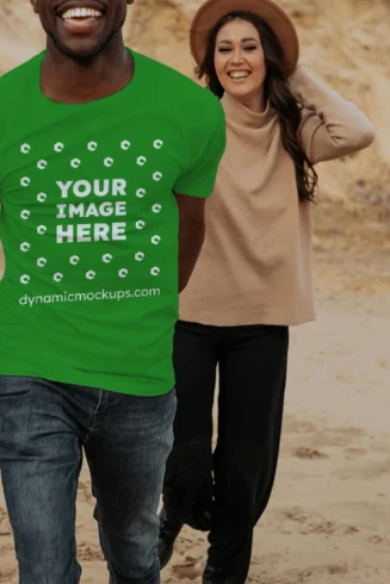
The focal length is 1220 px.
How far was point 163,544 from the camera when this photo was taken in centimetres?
410

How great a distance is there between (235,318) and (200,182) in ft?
3.04

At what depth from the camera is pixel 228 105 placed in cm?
377

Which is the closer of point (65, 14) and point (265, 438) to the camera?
point (65, 14)

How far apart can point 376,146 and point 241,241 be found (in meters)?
11.5

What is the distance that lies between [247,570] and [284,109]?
1.47 metres

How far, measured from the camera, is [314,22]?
15546 millimetres

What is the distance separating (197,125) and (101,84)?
226 millimetres

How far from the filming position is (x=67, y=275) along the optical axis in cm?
261

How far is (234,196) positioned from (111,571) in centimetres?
122

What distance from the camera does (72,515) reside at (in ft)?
8.64

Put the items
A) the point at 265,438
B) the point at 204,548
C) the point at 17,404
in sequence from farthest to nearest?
the point at 204,548
the point at 265,438
the point at 17,404

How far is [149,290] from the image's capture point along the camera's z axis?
2674 millimetres

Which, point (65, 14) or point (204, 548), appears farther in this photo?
point (204, 548)

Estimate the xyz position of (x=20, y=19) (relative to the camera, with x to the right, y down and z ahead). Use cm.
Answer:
(-208, -325, 1474)

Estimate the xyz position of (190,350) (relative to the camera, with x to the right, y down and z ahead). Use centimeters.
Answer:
(-1, 18, 373)

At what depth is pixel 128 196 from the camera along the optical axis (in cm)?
262

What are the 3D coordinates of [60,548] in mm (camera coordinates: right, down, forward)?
(-284, 543, 2546)

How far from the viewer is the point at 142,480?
2.78 meters

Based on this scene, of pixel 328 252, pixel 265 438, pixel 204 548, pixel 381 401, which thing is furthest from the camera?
pixel 328 252

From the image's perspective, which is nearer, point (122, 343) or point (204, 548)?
point (122, 343)

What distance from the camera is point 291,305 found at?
3.69 meters

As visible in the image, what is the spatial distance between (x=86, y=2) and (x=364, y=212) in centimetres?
1156
